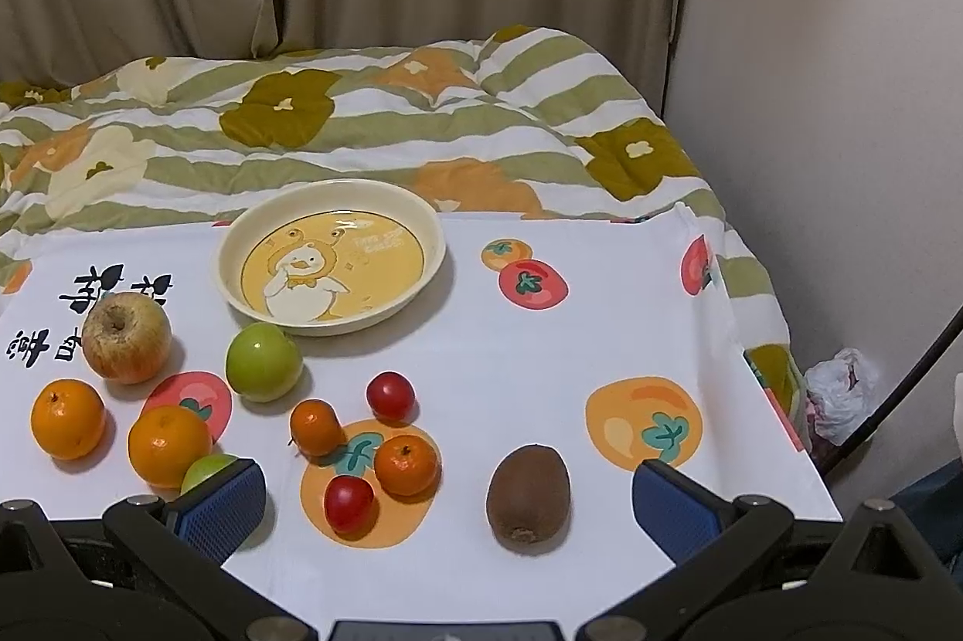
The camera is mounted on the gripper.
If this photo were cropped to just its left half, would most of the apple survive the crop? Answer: Yes.
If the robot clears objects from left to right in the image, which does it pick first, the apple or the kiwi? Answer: The apple.
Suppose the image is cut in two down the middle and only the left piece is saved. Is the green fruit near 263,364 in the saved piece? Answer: Yes.
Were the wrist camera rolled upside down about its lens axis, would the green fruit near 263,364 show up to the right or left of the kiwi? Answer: Right.
